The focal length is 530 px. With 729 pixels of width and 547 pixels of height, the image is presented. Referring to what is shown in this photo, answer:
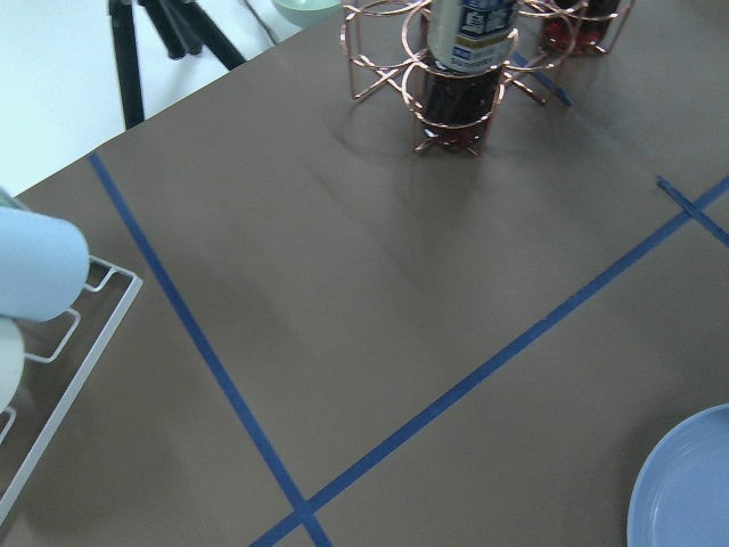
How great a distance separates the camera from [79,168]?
44.0 cm

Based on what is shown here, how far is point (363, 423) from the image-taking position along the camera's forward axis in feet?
1.11

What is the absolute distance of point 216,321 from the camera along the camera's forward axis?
1.241 ft

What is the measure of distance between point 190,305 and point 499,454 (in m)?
0.23

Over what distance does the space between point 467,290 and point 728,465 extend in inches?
7.66

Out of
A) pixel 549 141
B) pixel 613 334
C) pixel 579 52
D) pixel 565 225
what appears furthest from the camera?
pixel 579 52

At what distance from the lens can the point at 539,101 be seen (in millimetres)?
437

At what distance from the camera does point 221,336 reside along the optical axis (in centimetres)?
37.4

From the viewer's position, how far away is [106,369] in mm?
376

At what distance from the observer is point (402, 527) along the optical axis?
1.040ft

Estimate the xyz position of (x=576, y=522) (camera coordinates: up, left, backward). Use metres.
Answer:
(-0.148, -0.127, -0.318)

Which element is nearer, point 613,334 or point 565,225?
point 613,334

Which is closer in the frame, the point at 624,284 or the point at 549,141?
the point at 624,284

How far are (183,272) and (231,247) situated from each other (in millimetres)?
40

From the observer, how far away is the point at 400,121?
1.429 ft

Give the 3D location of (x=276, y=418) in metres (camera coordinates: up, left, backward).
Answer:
(-0.093, 0.058, -0.348)

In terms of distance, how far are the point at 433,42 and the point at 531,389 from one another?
0.24m

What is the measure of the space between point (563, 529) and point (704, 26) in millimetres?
441

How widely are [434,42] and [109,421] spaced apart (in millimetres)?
340

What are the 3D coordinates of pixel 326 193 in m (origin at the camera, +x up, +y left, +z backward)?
(0.065, 0.030, -0.411)

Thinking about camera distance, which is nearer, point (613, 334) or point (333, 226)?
point (613, 334)

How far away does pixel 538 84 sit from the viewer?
44.5cm

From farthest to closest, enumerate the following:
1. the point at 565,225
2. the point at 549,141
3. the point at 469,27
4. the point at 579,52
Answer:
the point at 579,52 > the point at 549,141 > the point at 565,225 > the point at 469,27
